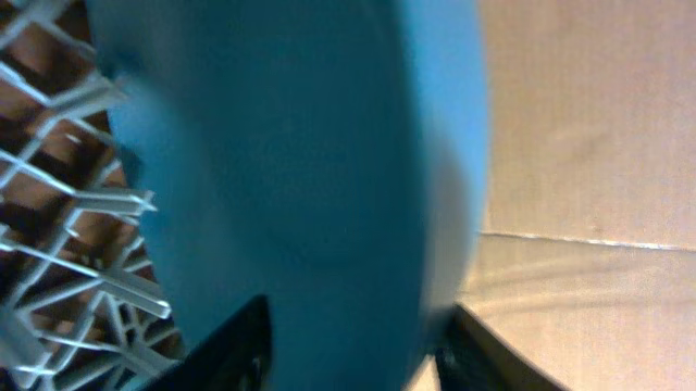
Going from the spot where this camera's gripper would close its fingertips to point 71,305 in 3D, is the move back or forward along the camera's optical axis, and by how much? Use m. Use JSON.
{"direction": "forward", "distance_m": 0.113}

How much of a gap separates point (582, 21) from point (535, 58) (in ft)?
0.123

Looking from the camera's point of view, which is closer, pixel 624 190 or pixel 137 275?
pixel 137 275

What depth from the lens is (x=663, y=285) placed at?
288 millimetres

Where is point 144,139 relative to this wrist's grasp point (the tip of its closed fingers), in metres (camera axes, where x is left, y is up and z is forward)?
(0.092, 0.060, 0.067)

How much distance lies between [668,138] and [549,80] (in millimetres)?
92

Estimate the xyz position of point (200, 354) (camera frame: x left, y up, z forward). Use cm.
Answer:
(2.5, -2.8, 6.2)

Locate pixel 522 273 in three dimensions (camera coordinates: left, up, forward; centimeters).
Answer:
(-17.5, -7.8, 34.5)

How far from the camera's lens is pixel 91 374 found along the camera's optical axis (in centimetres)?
21.5

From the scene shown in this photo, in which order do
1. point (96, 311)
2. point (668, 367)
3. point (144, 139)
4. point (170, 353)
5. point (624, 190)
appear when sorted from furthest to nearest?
point (668, 367) → point (624, 190) → point (170, 353) → point (96, 311) → point (144, 139)

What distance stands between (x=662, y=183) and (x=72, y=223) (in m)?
0.408

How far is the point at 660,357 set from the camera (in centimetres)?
30.7

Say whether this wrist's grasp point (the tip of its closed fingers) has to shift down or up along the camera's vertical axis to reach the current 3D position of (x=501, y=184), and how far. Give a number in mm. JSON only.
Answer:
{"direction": "up", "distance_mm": 44}

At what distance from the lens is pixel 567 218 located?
1.012ft

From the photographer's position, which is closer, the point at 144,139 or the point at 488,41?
the point at 144,139

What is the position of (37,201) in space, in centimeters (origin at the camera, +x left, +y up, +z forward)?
(16.8, -0.4, 19.1)

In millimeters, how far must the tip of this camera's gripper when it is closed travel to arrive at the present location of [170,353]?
220

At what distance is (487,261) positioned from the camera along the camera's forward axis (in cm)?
35.9

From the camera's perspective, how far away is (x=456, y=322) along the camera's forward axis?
0.080 metres

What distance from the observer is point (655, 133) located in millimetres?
260

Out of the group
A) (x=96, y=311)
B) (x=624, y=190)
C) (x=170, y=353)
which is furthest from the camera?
(x=624, y=190)

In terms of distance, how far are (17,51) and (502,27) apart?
1.047 feet

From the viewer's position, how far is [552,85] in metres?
0.282

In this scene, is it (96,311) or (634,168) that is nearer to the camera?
(96,311)

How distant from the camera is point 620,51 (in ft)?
0.838

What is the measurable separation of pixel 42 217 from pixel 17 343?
6.6 cm

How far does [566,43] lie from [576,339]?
27.1 centimetres
